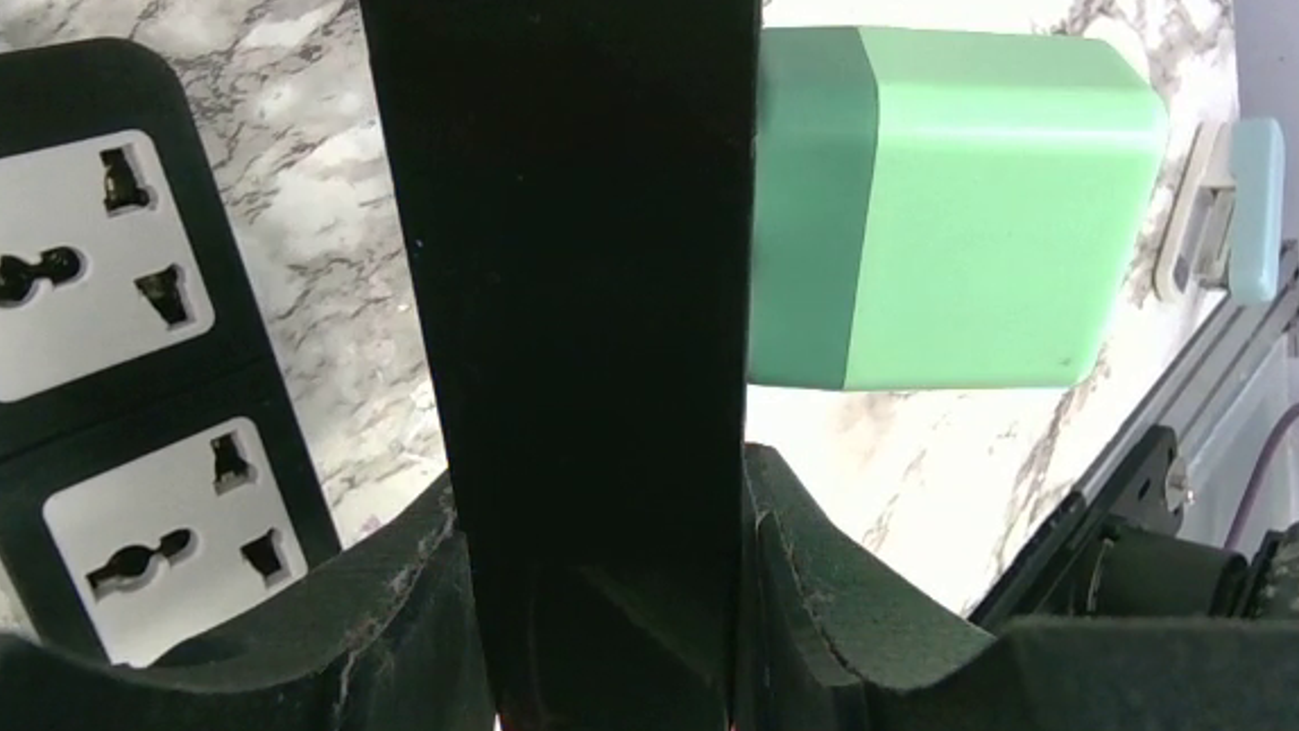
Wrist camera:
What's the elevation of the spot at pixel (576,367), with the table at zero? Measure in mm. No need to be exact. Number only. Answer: 128
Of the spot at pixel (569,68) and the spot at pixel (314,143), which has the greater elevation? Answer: spot at pixel (569,68)
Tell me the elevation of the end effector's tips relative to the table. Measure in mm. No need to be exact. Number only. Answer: 89
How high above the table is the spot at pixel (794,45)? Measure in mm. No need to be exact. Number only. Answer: 127
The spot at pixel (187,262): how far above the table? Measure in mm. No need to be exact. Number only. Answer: 31
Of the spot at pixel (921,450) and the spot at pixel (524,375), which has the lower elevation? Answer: spot at pixel (921,450)
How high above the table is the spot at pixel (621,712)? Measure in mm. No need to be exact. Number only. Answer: 113
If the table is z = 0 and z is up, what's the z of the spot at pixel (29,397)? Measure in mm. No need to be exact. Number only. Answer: 30
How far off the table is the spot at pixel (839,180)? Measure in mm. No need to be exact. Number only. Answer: 135
